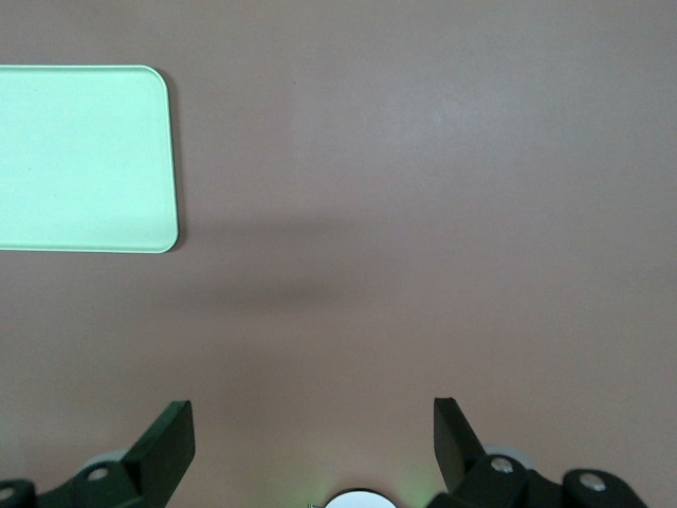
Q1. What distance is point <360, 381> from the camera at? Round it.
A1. about 26 in

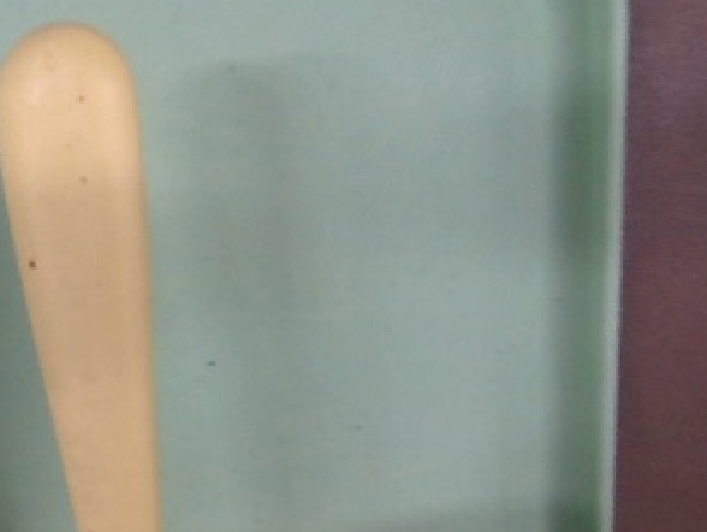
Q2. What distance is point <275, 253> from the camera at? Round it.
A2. about 7 in

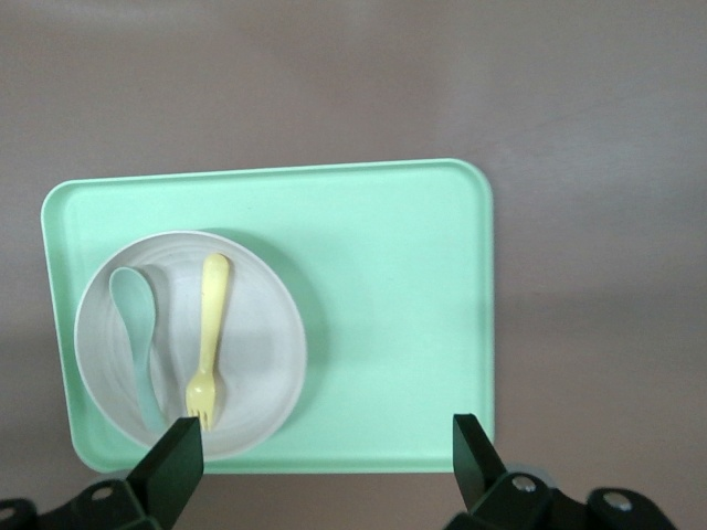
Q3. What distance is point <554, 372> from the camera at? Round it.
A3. about 14 in

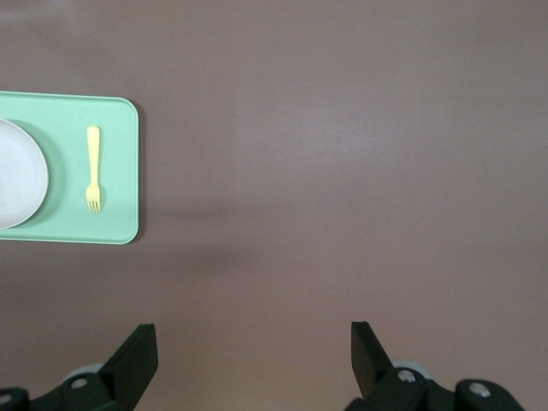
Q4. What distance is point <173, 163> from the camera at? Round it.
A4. about 24 in

